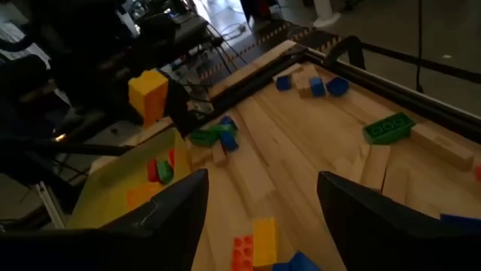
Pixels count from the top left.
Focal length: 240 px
the small blue block at [338, 86] forward distance from tips along the gripper's axis: 39.7 centimeters.
Euclidean distance to the yellow block at [266, 224] from fingertips: 25.7 centimeters.
lateral correction for the small blue block at [338, 86]: Right by 18.1 centimeters.
